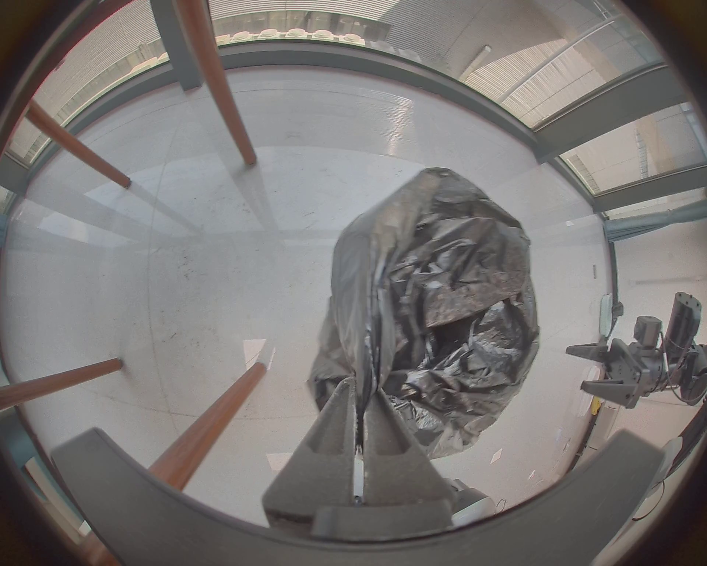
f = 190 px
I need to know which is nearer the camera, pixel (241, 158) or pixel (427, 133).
Pixel (241, 158) is nearer.
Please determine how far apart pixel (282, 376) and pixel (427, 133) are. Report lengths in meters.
Best guess: 0.725 meters.
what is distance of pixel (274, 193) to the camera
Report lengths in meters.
I'd estimate 0.348 meters.
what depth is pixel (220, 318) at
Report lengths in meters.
Its depth is about 0.314 meters.
